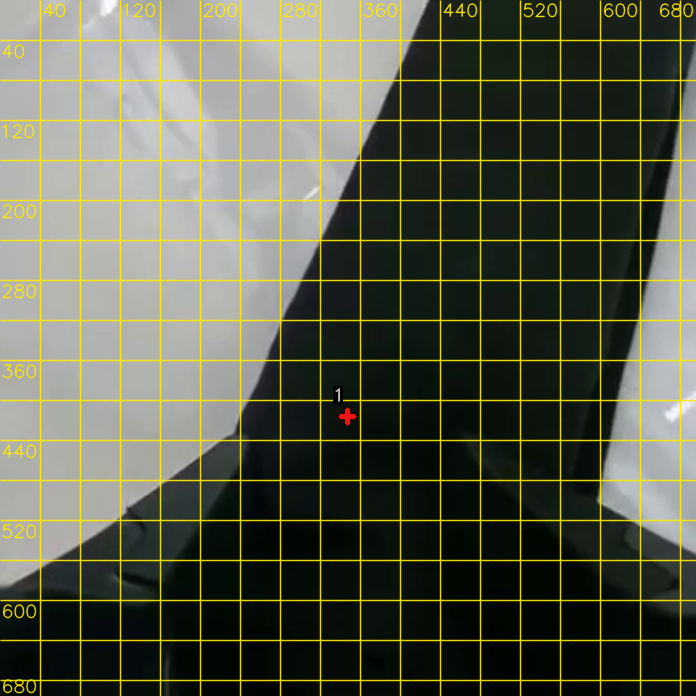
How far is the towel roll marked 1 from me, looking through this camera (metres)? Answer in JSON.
{"result_m": 0.122}
